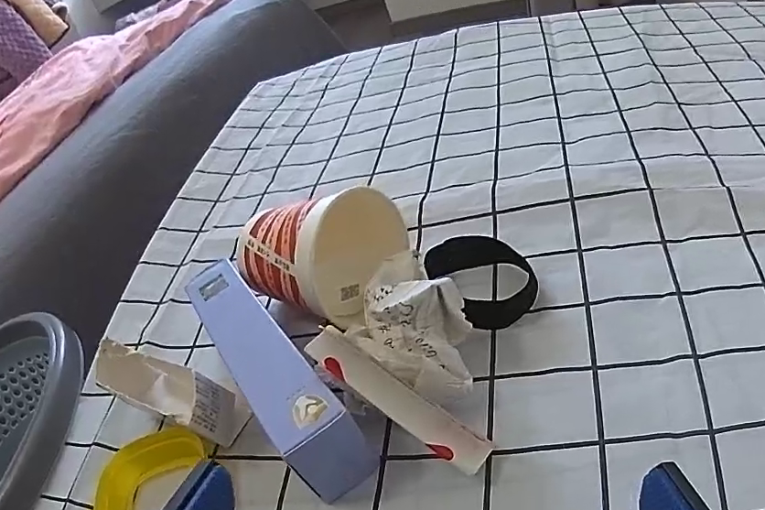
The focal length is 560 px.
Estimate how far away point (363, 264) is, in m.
0.275
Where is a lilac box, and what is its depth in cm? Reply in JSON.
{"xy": [312, 430], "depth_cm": 20.5}
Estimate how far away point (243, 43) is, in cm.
92.0
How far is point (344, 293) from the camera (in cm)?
26.8
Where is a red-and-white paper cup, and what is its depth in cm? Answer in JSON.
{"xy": [312, 253], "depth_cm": 25.3}
